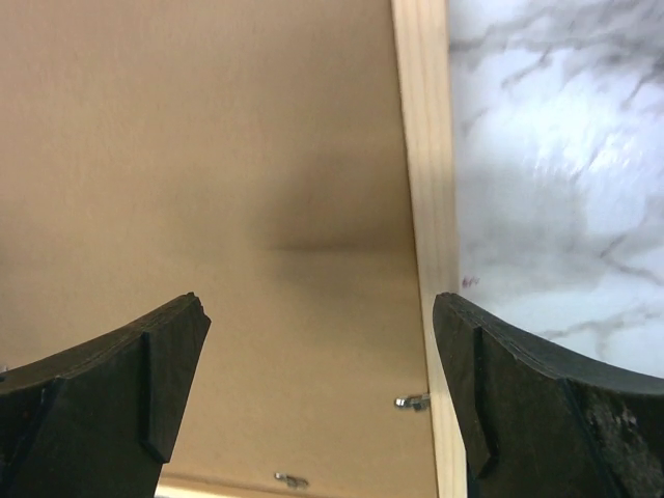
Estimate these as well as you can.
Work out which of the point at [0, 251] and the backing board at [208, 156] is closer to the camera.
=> the backing board at [208, 156]
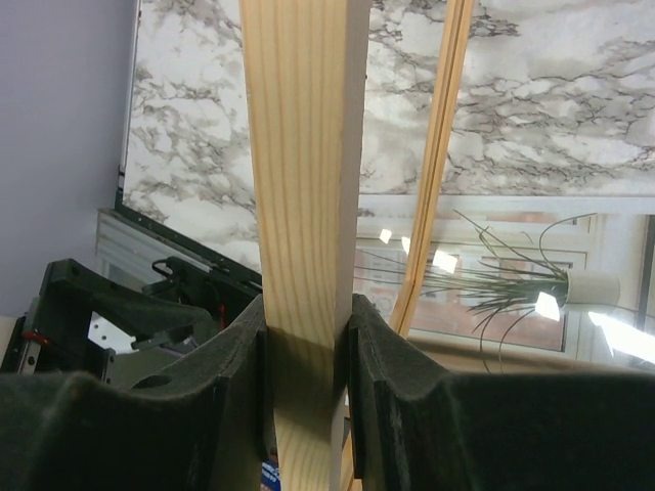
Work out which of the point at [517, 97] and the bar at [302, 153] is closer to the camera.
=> the bar at [302, 153]
